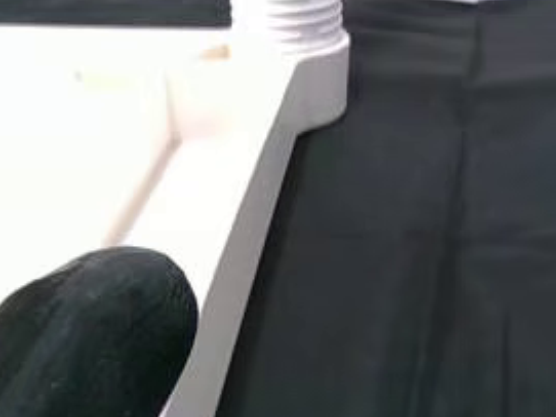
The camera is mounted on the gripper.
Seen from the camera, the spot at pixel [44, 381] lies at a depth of 72 mm.
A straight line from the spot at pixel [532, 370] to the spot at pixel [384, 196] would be 112 mm long.
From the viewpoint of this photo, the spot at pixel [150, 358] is 90 mm away.
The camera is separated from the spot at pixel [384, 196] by 318 mm.
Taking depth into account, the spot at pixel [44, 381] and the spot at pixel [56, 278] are 19 mm apart.
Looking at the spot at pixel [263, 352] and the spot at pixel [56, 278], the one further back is the spot at pixel [263, 352].
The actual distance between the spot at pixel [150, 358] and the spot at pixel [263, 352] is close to 149 mm.
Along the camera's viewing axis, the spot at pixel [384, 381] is 223 mm out.
